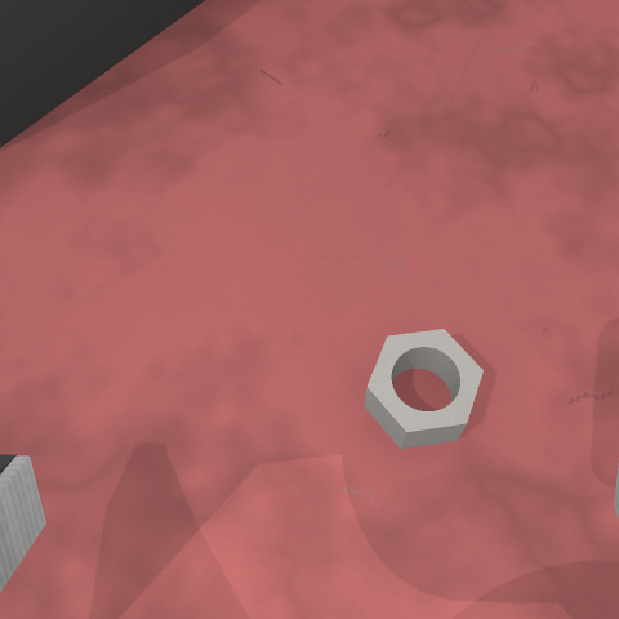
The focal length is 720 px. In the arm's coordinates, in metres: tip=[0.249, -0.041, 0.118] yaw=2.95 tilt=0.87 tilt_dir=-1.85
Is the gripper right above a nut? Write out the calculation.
Nut: pixel (433, 360)
Spot straight below the gripper: (324, 519)
Offset right in the picture ≈ 0.021 m
Offset up in the picture ≈ 0.029 m
Picture right, in the arm's axes = (cos(yaw), sin(yaw)) = (cos(2.95), sin(2.95)) = (-0.982, 0.190)
Picture up, in the arm's axes = (-sin(yaw), cos(yaw)) = (-0.190, -0.982)
Move = offset right × picture right + offset up × picture up = 0.021 × (-0.982, 0.190) + 0.029 × (-0.190, -0.982) = (-0.026, -0.024) m
Target = tip + move = (0.249, -0.041) + (-0.026, -0.024) = (0.223, -0.065) m
Length of the move = √((-0.026)² + (-0.024)²) = 0.035 m
Lined up (within 0.02 m)? 0.035 ≥ 0.02, so no
